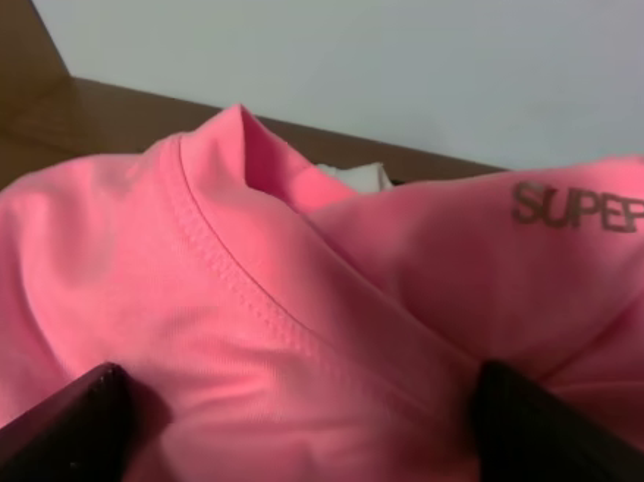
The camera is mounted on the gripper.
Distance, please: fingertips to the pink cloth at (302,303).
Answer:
0.018 metres
